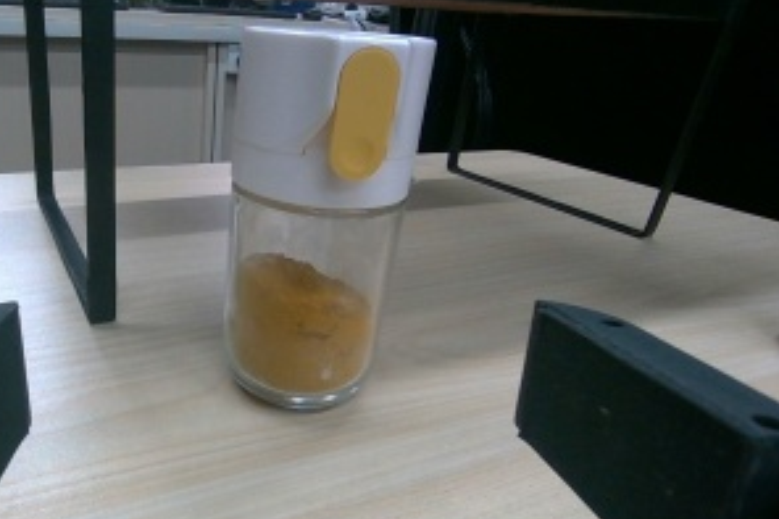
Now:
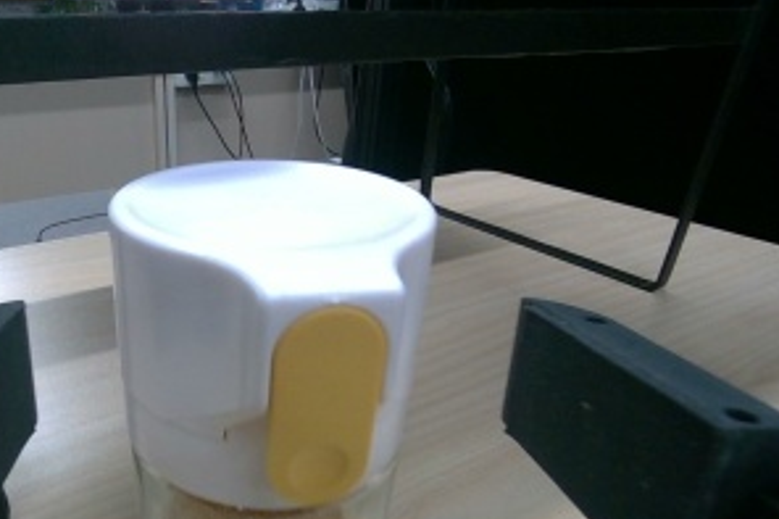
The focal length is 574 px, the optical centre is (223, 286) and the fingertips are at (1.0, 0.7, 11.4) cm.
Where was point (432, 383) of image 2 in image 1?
[441, 273]
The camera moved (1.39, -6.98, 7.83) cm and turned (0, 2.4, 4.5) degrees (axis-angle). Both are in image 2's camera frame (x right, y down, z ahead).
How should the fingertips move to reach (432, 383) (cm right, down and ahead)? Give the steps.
Same point in image 1: (441, 273)
Lens distortion: small
With the camera's turn undone = (441, 273) rotated by (0, -2.4, -4.5) degrees = (412, 257)
Disparity in y = 257 − 383 = -126 px
Pixels from centre = 257 − 286 = -29 px
Depth = (focal length × move down − pixels from centre × move ahead) ÷ disparity = (574 × (-6.98) − (-29) × 7.83) ÷ (-126) = (-4006.52 − (-227.07)) ÷ (-126) = -3779.45 ÷ (-126) = 30.0 cm
Right of the camera = (x − centre x) × depth ÷ focal length = (432 − 223) × 30.0 ÷ 574 = 10.9 cm
Down from the camera = (y − centre y) × depth ÷ focal length = (383 − 286) × 30.0 ÷ 574 = 5.1 cm
From the fingertips = (right, down, depth) − fingertips = (10.9, 5.1, 30.0) − (1.0, 0.7, 11.4) = (9.9, 4.4, 18.6) cm
If I closed now, would that point be between the fingertips? no
